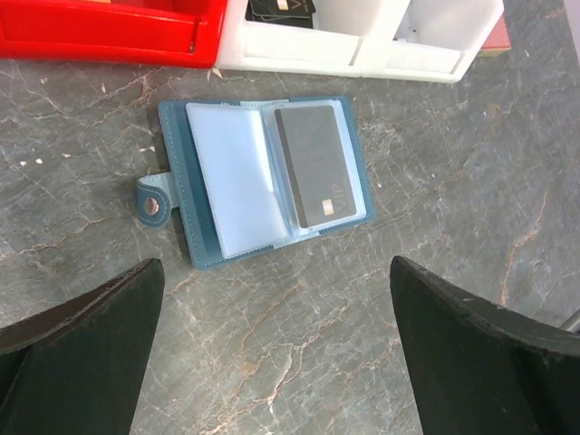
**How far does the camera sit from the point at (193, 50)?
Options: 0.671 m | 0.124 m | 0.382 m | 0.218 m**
0.218 m

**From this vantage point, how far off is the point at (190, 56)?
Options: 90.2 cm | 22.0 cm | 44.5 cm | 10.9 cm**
22.0 cm

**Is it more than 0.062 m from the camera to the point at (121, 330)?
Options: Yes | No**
Yes

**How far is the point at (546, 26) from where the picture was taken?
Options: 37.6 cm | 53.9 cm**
53.9 cm

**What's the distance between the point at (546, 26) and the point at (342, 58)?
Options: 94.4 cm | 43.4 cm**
43.4 cm

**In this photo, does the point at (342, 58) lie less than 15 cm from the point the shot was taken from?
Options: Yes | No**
No

